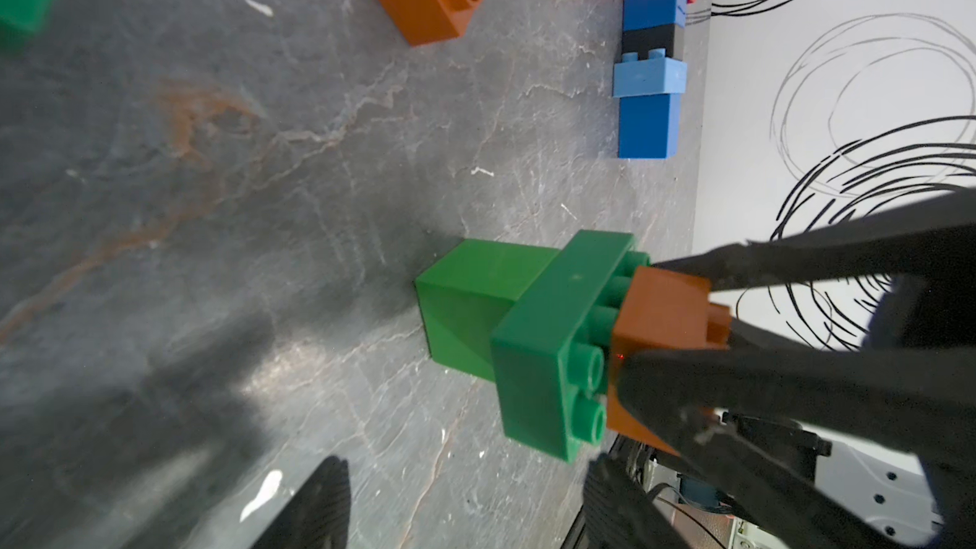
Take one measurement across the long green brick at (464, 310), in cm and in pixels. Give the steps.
True size ~ 4.4 cm
Edge pixels: (438, 362), (499, 242)
Size in the image = sqrt((499 - 438)**2 + (362 - 242)**2) = 135 px
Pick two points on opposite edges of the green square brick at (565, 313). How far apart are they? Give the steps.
True size ~ 6.4 cm
Edge pixels: (531, 445), (588, 231)
Size in the image = sqrt((588 - 531)**2 + (445 - 231)**2) = 221 px
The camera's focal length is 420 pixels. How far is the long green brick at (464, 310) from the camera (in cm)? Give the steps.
Distance = focal length * true size / size in the image = 420 * 4.4 / 135 = 13.7 cm
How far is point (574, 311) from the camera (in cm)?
10.3
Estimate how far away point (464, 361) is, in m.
0.138
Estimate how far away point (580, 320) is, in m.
0.101
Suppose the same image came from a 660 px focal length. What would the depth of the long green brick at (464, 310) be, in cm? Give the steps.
Distance = focal length * true size / size in the image = 660 * 4.4 / 135 = 21.5 cm
